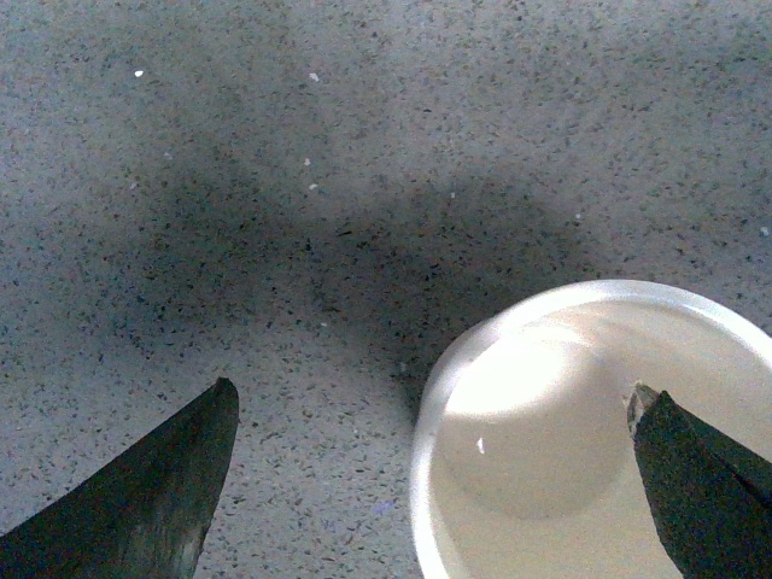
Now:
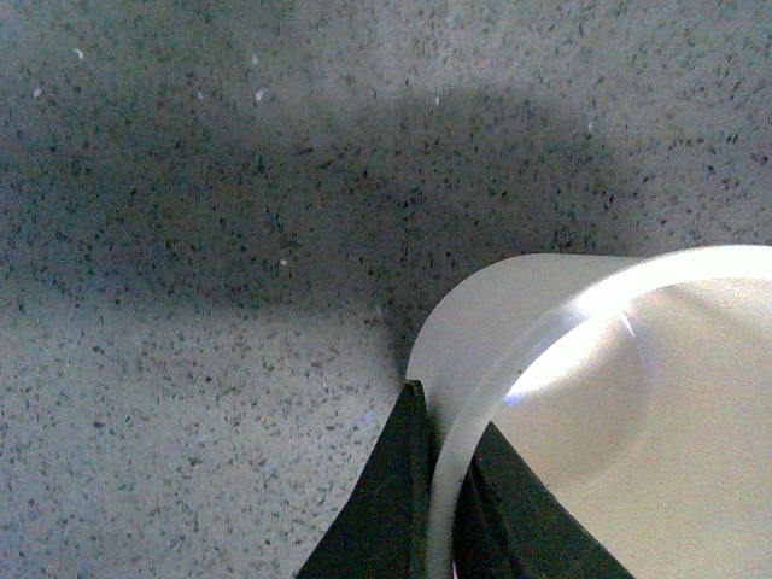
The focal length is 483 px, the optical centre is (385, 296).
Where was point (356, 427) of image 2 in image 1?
[382, 471]
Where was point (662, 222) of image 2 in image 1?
hidden
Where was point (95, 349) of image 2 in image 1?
[159, 396]
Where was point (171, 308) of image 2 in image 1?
[227, 361]
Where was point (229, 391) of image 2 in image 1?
[272, 435]
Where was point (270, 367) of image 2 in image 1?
[309, 414]
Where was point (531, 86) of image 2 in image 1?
[528, 184]
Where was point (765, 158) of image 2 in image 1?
[724, 243]
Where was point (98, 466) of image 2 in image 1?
hidden
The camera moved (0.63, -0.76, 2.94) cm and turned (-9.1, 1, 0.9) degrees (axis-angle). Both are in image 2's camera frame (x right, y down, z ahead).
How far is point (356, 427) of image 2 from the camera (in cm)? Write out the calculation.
Match in image 1: (382, 471)
Lens distortion: small
Without the rotation = (382, 471) rotated by (9.1, -1, -0.9) degrees = (376, 388)
Shift in y = 388 − 427 = -39 px
Pixels from centre = 388 − 296 = 92 px
Depth = (focal length × move down − pixels from centre × move ahead) ÷ shift = (483 × (-0.76) − 92 × 2.94) ÷ (-39) = (-367.08 − 270.48) ÷ (-39) = -637.56 ÷ (-39) = 16.3 cm
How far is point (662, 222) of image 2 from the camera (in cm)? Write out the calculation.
Match in image 1: hidden, so can't triangulate
Depth by eye ≈ 16.1 cm
